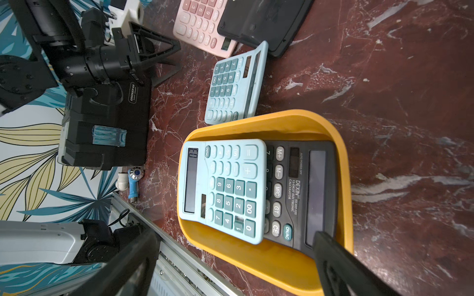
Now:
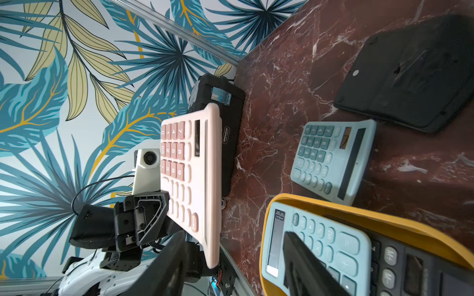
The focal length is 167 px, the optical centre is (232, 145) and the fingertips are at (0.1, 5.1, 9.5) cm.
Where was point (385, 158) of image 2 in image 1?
[277, 82]
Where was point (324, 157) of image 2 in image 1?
[231, 90]
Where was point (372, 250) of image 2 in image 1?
[267, 153]
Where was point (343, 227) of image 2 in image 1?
[246, 141]
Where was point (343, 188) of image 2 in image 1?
[246, 113]
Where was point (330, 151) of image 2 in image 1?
[236, 83]
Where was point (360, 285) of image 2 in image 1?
[259, 184]
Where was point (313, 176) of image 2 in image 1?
[223, 112]
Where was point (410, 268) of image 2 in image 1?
[292, 157]
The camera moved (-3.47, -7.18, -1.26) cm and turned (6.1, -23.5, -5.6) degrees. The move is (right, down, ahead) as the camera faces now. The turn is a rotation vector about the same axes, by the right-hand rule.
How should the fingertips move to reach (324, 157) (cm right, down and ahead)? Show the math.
In image 1: (231, 90)
Lens distortion: small, but non-square pixels can throw off triangulation
Estimated depth ≈ 28.6 cm
Right of the camera ≈ 15.7 cm
Down from the camera ≈ 1.8 cm
Offset = (right, down, depth) - fingertips = (15.7, 1.8, 28.6) - (0.1, 5.1, 9.5) = (15.6, -3.3, 19.1) cm
Between the fingers? no
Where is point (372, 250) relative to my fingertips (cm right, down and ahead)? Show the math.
In image 1: (267, 153)
Lens distortion: small, but non-square pixels can throw off triangulation
Estimated depth ≈ 19.2 cm
Right of the camera ≈ 16.1 cm
Down from the camera ≈ 11.3 cm
Offset = (right, down, depth) - fingertips = (16.1, 11.3, 19.2) - (0.1, 5.1, 9.5) = (16.0, 6.2, 9.7) cm
Between the fingers? no
